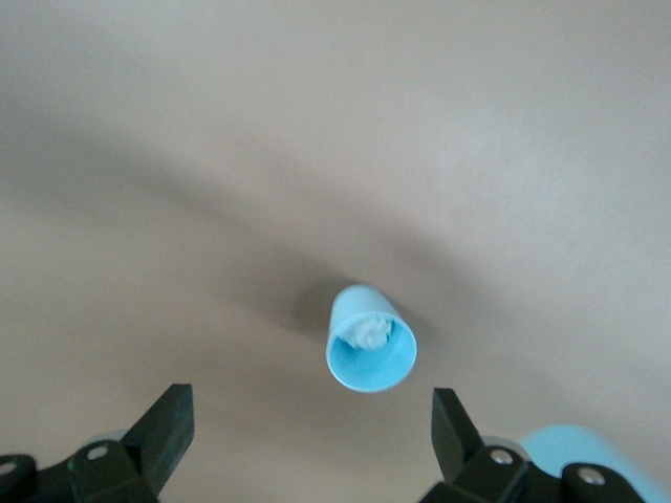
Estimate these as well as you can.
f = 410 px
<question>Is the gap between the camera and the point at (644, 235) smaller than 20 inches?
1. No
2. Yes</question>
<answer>2</answer>
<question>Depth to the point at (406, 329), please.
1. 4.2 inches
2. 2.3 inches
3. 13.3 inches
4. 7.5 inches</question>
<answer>3</answer>
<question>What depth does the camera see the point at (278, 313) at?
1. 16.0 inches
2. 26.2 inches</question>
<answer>1</answer>
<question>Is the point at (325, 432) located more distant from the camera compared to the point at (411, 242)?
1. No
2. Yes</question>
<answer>2</answer>
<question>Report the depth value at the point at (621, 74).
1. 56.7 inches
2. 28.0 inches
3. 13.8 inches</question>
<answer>3</answer>
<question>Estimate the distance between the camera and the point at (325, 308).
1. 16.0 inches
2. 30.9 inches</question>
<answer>1</answer>
